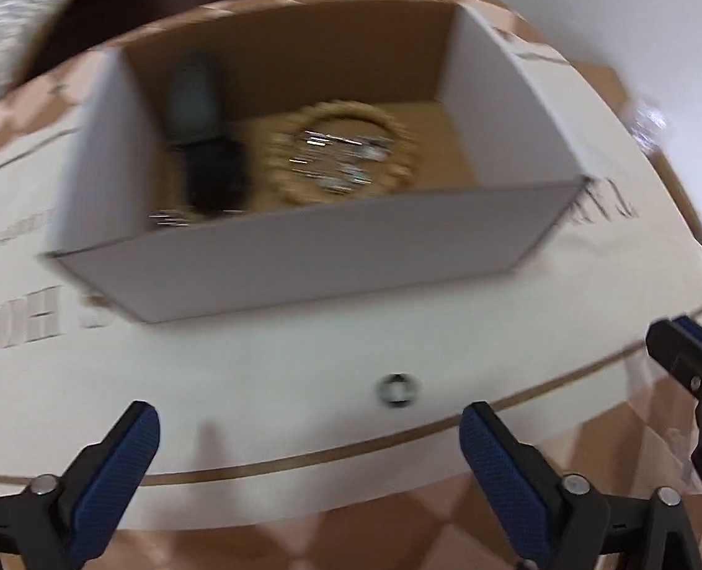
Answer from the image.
Report the depth value at the surface at (166, 36). Measure in millimeters. Number only. -> 136
What depth does the camera see the surface at (529, 508) at? Measure in millimeters. Number only. -> 69
In terms of distance to the camera, which is greater: the surface at (136, 484) or the surface at (358, 54)? -> surface at (358, 54)
how much further back is the surface at (353, 155) compared to the surface at (236, 495)
Measure in millimeters. Number only. -> 61
distance from the surface at (236, 495) to the surface at (136, 484)? Measure in millimeters. Number only. -> 54
